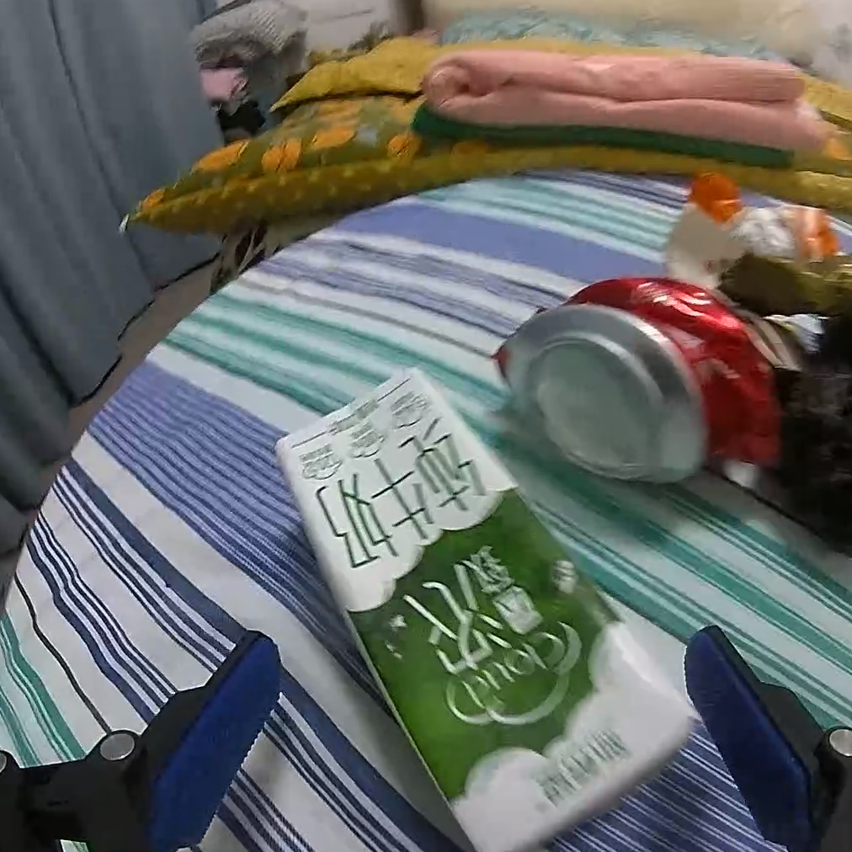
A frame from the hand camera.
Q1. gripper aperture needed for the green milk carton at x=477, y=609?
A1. 4.6 cm

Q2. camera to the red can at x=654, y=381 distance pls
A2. 12.6 cm

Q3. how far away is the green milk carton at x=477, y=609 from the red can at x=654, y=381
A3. 7.3 cm

